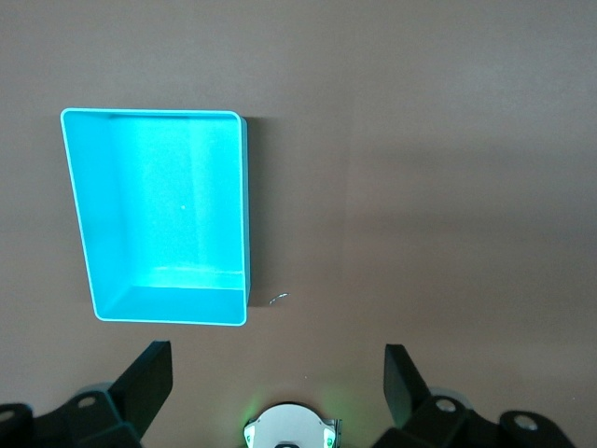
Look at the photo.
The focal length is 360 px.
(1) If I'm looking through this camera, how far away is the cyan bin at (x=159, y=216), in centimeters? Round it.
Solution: 62cm
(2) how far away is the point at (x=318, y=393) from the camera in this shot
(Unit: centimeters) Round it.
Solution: 73cm
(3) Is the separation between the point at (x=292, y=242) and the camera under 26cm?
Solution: no
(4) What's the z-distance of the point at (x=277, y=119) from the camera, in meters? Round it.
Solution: 0.57m
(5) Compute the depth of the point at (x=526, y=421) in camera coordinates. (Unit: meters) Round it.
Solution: 0.10m
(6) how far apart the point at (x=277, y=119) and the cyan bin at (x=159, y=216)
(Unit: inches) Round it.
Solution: 10in
